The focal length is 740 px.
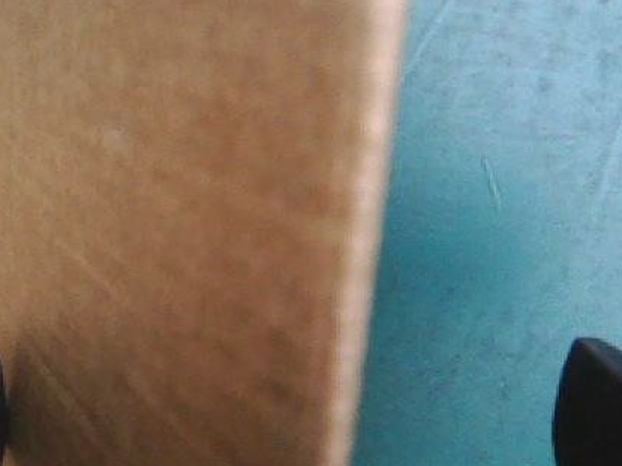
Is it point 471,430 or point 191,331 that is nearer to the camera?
point 191,331

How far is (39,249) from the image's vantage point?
0.121 metres

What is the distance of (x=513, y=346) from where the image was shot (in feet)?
0.561

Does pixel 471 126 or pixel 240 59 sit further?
pixel 471 126

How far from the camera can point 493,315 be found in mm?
169

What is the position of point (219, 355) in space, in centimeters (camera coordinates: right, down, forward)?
(-0.9, 1.3, 7.6)

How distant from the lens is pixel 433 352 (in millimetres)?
172

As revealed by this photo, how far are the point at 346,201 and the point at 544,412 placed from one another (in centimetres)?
13.1

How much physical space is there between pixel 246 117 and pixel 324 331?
0.071 feet

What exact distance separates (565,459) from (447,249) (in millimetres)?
55

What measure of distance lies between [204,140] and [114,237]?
1.01 inches

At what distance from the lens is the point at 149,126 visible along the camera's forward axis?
0.086m

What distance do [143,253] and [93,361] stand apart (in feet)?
0.074

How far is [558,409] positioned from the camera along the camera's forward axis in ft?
0.413

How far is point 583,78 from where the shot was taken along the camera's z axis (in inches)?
6.15

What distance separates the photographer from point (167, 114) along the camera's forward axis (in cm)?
8.2

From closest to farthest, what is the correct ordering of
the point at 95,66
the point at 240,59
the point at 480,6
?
the point at 240,59, the point at 95,66, the point at 480,6

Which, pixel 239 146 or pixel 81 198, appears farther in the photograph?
pixel 81 198

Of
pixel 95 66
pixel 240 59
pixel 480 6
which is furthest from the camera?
pixel 480 6

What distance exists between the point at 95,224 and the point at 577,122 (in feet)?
0.347

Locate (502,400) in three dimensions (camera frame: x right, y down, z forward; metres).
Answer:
(0.043, 0.038, 0.174)

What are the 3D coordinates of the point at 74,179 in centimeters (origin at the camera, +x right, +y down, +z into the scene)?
(-3.5, -0.8, 10.6)

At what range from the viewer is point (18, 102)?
129mm
